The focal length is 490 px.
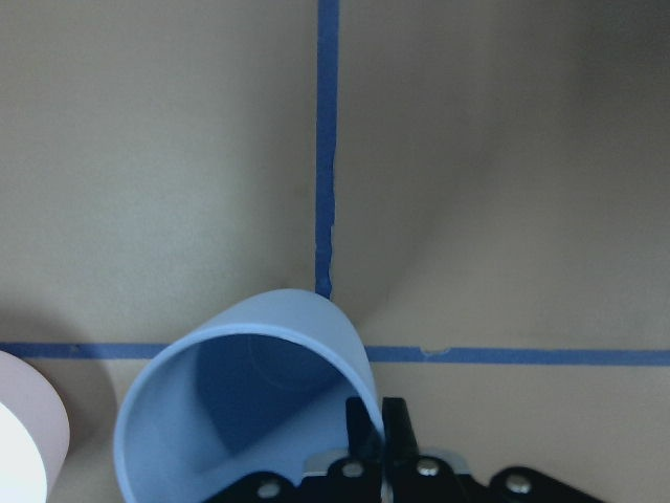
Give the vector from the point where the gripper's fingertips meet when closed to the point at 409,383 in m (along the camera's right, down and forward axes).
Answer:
(0.026, 0.012, 0.100)

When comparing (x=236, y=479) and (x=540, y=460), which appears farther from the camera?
(x=540, y=460)

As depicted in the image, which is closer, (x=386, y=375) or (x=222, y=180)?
(x=222, y=180)

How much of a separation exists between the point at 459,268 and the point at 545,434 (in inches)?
4.37

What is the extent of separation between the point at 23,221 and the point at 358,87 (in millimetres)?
176

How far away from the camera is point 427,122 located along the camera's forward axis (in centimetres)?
22.1

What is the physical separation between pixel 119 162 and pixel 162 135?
25 millimetres

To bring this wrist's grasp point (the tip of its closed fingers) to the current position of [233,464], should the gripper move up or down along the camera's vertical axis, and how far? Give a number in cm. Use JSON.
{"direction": "down", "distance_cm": 2.2}

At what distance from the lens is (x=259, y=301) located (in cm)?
21.7

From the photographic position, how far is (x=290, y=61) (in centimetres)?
21.5

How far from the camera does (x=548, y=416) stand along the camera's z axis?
0.869 feet

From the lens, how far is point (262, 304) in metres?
0.200

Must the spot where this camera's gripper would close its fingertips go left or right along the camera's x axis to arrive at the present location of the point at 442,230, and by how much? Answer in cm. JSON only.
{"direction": "right", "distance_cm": 3.8}

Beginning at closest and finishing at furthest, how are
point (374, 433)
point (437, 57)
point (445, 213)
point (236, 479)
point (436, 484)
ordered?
1. point (436, 484)
2. point (374, 433)
3. point (236, 479)
4. point (437, 57)
5. point (445, 213)

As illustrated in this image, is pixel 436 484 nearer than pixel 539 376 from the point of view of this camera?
Yes

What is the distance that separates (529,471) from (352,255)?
14.6cm

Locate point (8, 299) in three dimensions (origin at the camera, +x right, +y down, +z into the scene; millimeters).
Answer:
(-170, 24, 251)

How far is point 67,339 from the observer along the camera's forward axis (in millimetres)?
256

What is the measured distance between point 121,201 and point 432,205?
0.150m

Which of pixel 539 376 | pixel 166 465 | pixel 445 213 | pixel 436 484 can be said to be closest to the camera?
pixel 436 484

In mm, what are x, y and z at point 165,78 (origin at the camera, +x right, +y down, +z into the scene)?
(-77, -79, 218)

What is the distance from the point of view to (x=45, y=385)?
0.251 meters

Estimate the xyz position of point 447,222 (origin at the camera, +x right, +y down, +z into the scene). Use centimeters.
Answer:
(5.3, -1.5, 23.4)

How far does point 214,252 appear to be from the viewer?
241 millimetres

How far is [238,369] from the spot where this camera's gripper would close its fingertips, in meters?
0.082

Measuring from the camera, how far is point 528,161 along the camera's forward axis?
0.738 feet

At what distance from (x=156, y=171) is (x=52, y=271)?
78 mm
